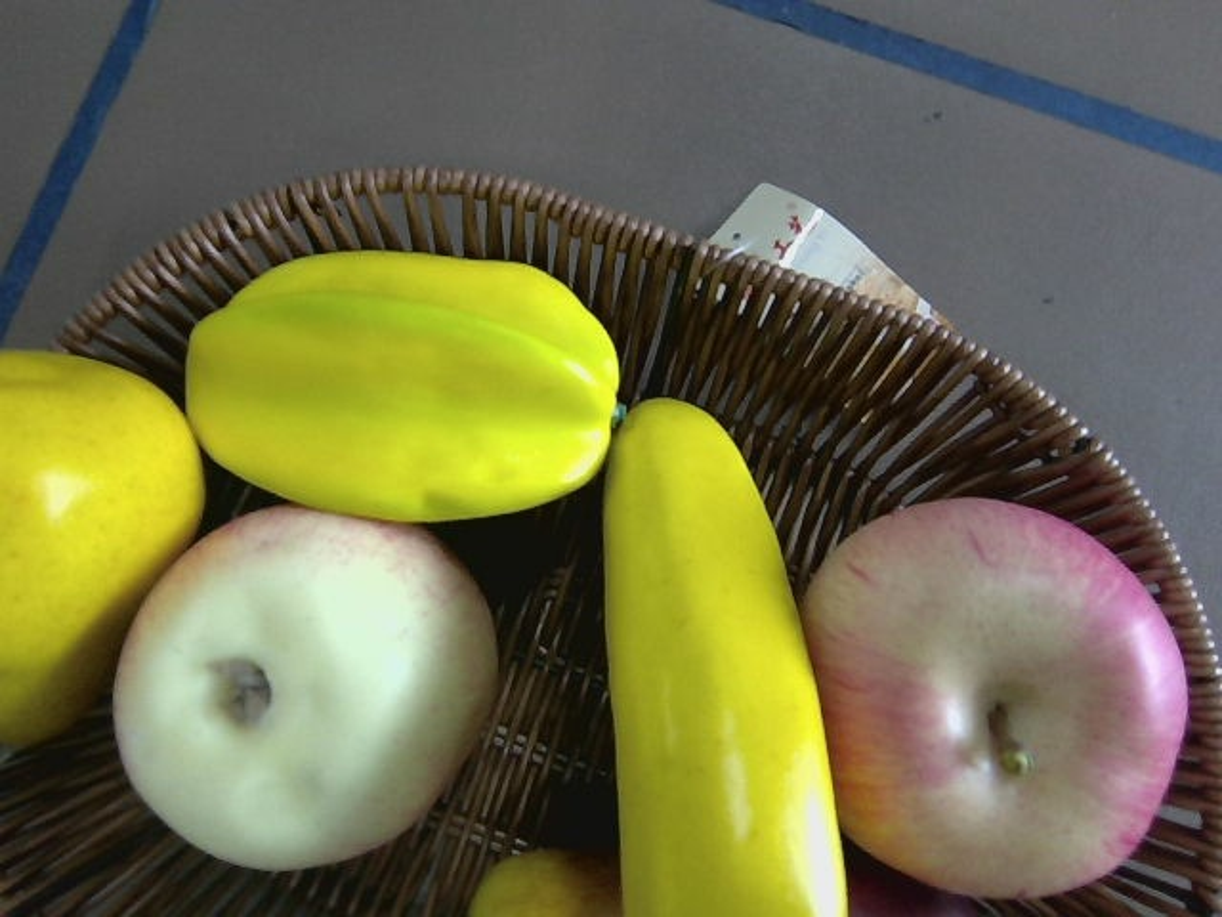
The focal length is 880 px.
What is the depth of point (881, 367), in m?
0.223
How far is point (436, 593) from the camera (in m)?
0.194
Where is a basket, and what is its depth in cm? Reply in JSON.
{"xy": [863, 409], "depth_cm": 23.2}
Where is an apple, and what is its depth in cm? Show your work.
Pixel: (308, 677)
Endpoints: (120, 662), (483, 720)
Size in pixels = sqrt((483 - 120)^2 + (720 - 662)^2) = 368 px
Real size: about 7.7 cm
Distance = focal length * real size / size in pixels = 880 * 7.7 / 368 = 18.4 cm
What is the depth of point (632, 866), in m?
0.160
